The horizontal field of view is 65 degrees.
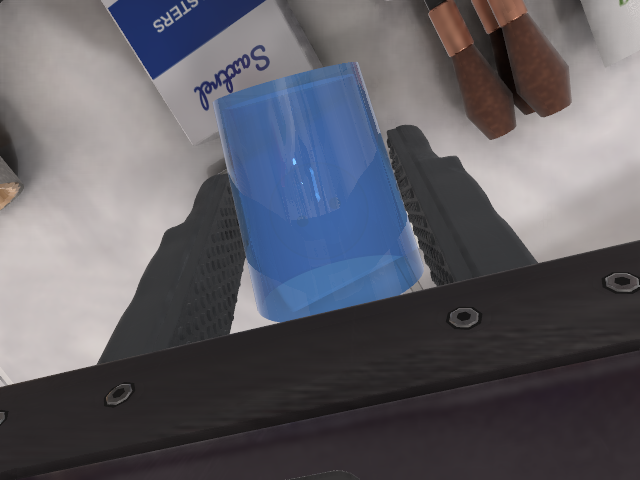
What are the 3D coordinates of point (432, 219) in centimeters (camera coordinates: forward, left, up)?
(11.5, -2.6, 0.5)

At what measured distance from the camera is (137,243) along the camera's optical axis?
27.9 cm

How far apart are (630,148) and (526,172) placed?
4.9 centimetres

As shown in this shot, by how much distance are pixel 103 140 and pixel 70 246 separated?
64 millimetres

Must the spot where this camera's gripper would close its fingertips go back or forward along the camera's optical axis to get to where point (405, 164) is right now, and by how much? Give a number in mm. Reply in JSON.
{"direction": "back", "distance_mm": 39}

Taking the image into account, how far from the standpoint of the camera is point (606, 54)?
0.208m

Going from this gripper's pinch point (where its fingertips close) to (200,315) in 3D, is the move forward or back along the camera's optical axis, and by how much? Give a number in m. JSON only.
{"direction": "back", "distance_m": 0.064}

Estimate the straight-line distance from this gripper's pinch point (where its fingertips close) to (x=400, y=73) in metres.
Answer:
0.092

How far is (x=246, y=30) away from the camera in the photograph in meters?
0.207

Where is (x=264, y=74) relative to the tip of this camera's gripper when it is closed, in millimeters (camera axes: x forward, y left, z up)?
(27, 22, 48)

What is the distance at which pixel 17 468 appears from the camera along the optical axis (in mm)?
66

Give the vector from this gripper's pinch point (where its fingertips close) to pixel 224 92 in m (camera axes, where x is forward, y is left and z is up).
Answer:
(0.031, 0.039, 0.042)

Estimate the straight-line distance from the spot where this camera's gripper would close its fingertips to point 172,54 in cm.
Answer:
8.9

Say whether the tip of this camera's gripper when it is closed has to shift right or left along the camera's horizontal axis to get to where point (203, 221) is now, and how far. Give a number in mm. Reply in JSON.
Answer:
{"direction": "left", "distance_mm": 33}

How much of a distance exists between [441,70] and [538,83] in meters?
0.061

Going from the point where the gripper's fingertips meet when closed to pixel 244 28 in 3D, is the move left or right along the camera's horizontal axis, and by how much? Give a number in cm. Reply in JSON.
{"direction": "left", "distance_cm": 2.9}

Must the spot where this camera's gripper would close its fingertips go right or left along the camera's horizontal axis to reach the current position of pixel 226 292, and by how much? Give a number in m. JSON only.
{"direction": "left", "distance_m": 0.025}

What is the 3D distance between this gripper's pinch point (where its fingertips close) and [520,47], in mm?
92

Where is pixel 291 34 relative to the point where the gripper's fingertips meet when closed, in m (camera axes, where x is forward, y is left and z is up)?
(0.020, 0.010, 0.062)

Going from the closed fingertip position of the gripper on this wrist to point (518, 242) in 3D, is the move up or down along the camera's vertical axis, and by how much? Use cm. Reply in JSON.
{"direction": "down", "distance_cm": 2.2}
